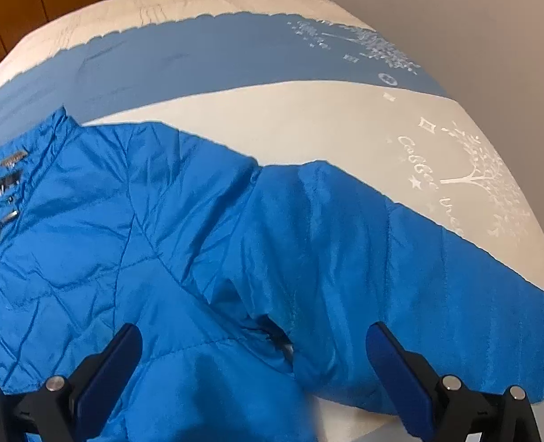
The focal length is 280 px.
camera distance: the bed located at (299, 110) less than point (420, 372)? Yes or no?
no

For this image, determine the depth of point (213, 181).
17.3 centimeters

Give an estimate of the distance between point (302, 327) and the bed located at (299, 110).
19.5 centimeters

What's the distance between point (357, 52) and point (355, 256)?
35.0 centimeters

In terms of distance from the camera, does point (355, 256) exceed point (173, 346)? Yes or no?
yes

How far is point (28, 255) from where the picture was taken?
13.2 centimeters

